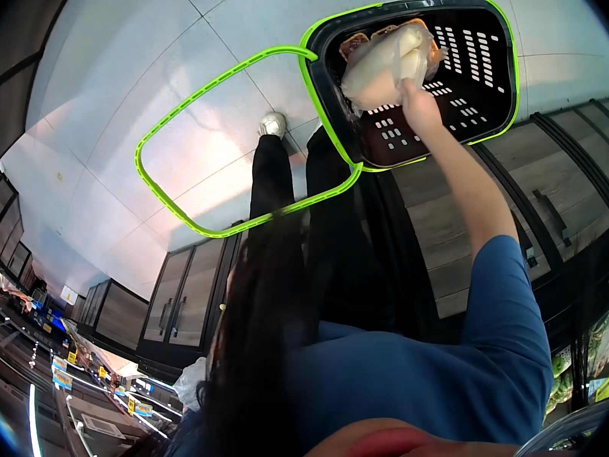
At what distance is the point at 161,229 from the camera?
148.5 centimetres

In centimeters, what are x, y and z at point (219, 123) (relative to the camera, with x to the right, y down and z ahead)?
(-35.0, -43.3, 85.1)

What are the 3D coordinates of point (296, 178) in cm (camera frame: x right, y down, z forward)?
(-2.9, -19.4, 90.3)

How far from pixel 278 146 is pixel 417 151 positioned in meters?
0.562

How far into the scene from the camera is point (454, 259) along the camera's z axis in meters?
0.582

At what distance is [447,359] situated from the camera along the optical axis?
15.3 cm

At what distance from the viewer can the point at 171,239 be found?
1.549 meters

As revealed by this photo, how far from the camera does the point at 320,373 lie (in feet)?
0.593

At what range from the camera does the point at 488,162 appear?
2.265 ft

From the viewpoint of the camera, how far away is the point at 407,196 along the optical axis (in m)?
0.832

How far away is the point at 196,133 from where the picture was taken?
2.914 ft

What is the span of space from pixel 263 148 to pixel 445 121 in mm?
660

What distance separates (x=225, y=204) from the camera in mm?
1173

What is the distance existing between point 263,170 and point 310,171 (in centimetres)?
18.8

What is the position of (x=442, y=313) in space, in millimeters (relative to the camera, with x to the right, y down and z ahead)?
(371, 229, 522)

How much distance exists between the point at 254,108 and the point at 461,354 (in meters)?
0.938
